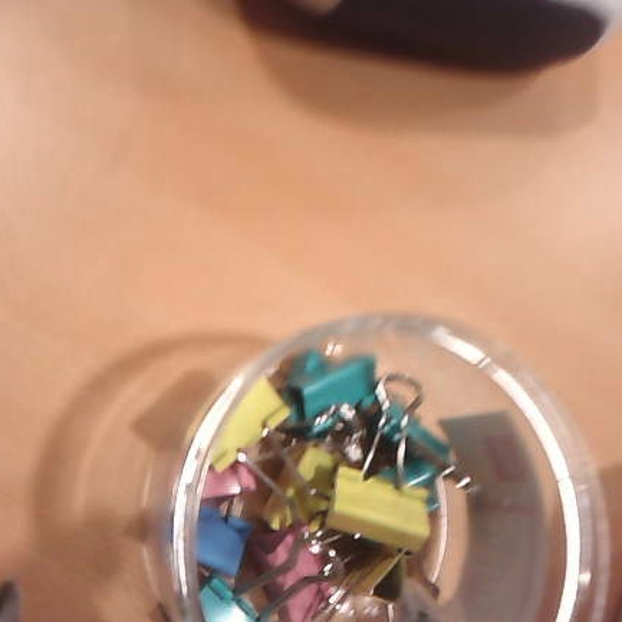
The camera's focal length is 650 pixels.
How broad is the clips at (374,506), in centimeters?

1.6 cm, roughly.

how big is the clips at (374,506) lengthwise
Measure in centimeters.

It measures roughly 2.7 cm.

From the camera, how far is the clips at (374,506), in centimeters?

16.9 cm.

